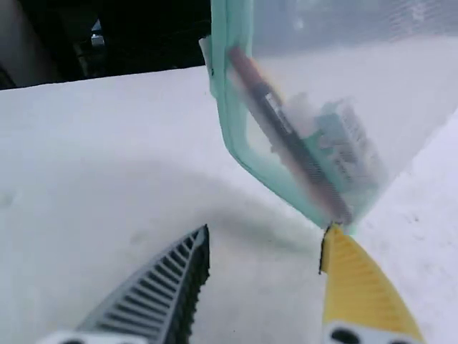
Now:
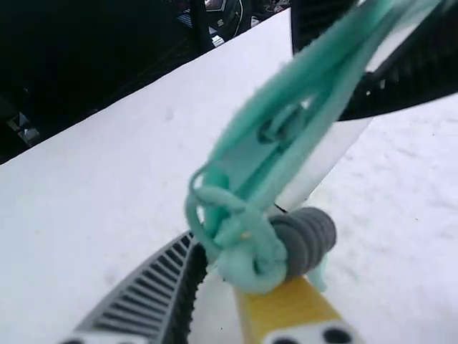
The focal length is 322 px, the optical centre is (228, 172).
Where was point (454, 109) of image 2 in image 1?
out of view
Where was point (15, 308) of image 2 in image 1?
[31, 223]
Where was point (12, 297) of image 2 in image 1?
[32, 212]
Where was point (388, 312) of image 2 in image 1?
out of view
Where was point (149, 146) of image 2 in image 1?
[210, 120]
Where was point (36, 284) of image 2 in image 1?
[59, 208]
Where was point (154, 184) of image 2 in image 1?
[203, 159]
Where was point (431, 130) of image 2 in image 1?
out of view
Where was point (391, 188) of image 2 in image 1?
[445, 262]
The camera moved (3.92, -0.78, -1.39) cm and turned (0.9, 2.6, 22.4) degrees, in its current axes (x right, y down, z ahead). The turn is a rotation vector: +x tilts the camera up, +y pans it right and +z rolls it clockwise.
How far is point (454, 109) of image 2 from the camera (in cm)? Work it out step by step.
Match in image 1: out of view, so can't triangulate
Depth by eye ≈ 34.1 cm
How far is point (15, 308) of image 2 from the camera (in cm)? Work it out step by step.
Match in image 1: (31, 223)
Lens distortion: small
Corrected for the turn = (31, 223) rotated by (-0.9, -2.6, -22.4) degrees = (47, 306)
Shift in x = 47 - 15 = 32 px
Pixels from centre = 47 - 228 = -181 px
Depth = (focal length · move right - pixels from centre · move ahead) / shift = (322 · 3.92 - (-181) · (-1.39)) / 32 = (1262.24 - 251.59) / 32 = 1010.65 / 32 = 31.6 cm
